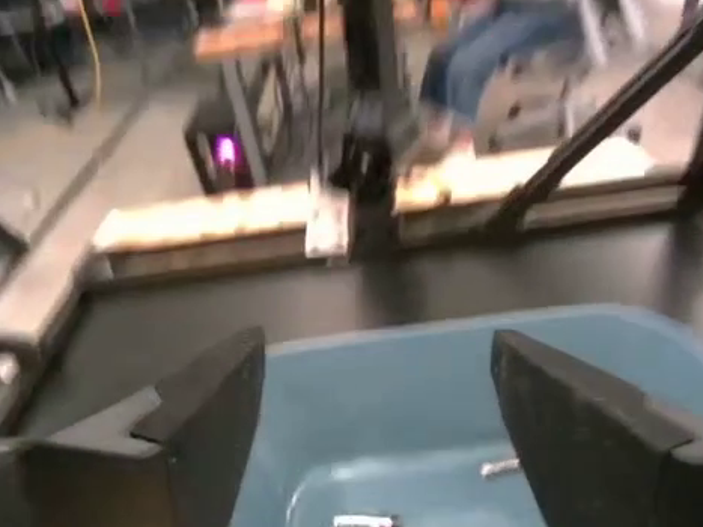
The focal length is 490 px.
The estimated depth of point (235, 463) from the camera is 8.4 cm.
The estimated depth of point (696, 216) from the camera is 56.7 cm.
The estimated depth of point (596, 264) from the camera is 52.5 cm.
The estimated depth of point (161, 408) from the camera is 6.8 cm.
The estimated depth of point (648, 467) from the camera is 6.1 cm.
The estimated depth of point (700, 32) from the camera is 46.6 cm.
